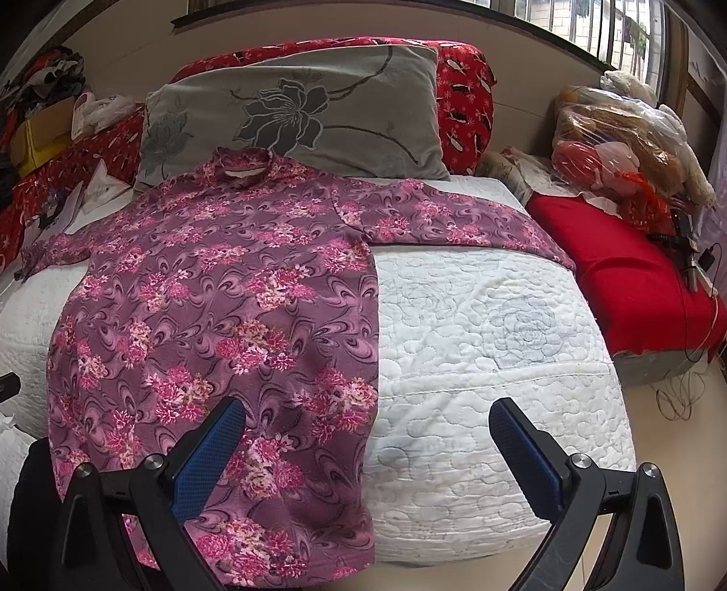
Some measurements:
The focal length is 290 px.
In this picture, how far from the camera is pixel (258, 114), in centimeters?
approximately 44.7 centimeters
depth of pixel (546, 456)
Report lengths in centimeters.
approximately 6.5 centimeters
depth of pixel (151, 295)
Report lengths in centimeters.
approximately 26.5 centimeters
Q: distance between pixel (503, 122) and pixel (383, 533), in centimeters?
approximately 109.5 centimeters
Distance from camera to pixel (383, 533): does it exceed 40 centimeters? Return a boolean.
false
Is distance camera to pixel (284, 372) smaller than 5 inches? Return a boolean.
false
